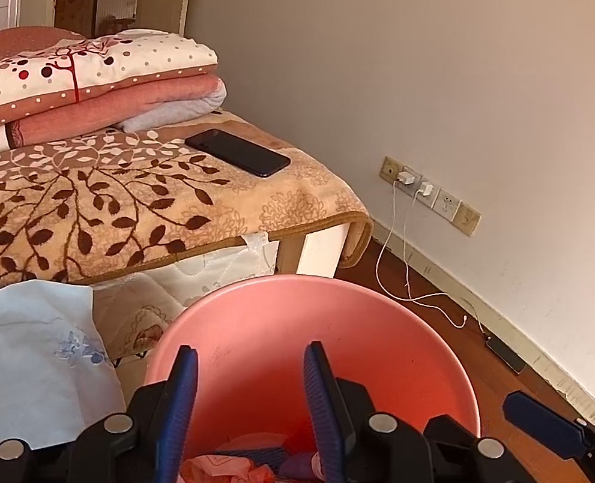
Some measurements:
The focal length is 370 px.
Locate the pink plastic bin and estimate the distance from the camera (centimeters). [369, 320], 31 centimeters
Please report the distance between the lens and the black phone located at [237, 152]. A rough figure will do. 52 centimeters
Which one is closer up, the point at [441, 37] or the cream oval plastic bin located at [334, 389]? I can't spot any cream oval plastic bin.
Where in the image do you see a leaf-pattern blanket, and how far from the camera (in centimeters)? [39, 218], 32 centimeters
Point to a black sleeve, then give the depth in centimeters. This photo doesn't show any black sleeve.
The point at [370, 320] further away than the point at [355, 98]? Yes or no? no
